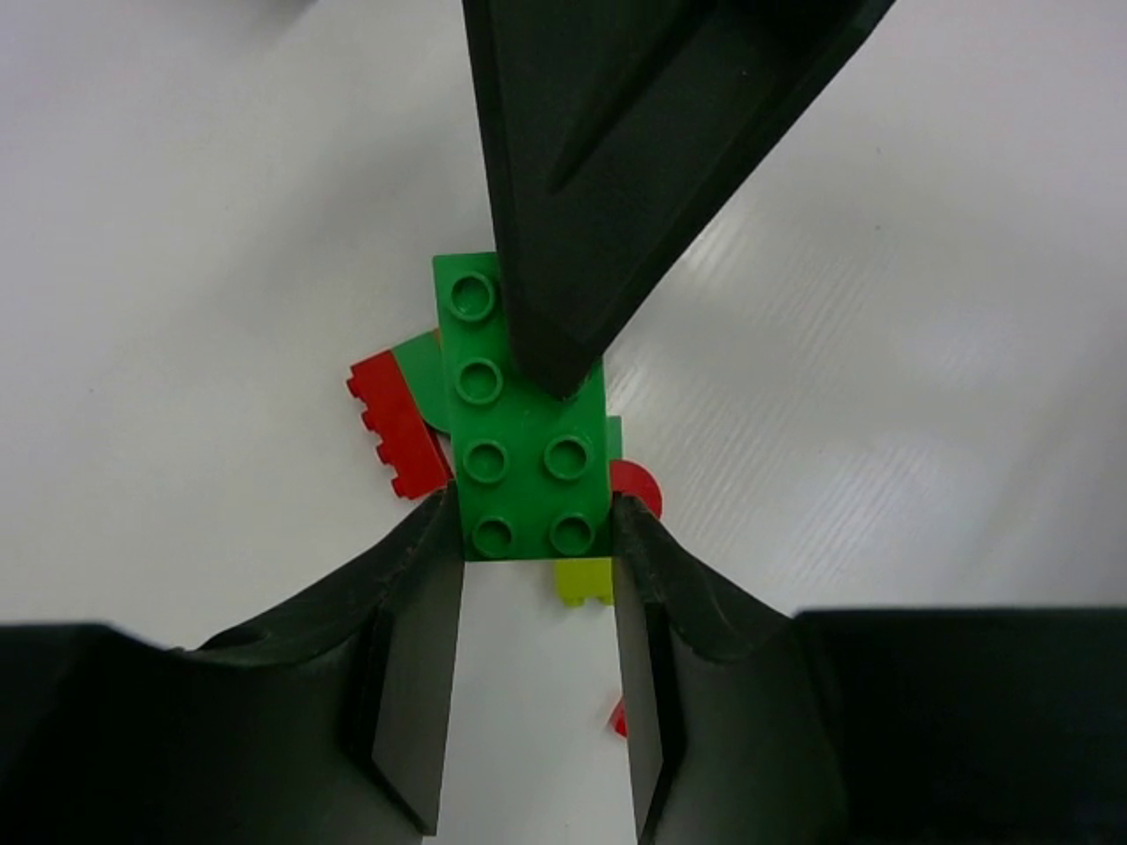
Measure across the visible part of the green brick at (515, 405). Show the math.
True size ≈ 3.1 cm
Endpoints: (447, 412), (605, 398)
Apparent size = sqrt((605 - 447)^2 + (412 - 398)^2) = 159 px
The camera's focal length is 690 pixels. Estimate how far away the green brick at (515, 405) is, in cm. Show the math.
Depth = focal length * true size / apparent size = 690 * 3.1 / 159 = 13.5 cm
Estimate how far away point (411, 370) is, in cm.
29.6
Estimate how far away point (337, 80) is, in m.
0.338
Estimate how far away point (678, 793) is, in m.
0.071
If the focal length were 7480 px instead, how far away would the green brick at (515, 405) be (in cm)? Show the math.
Depth = focal length * true size / apparent size = 7480 * 3.1 / 159 = 145.8 cm
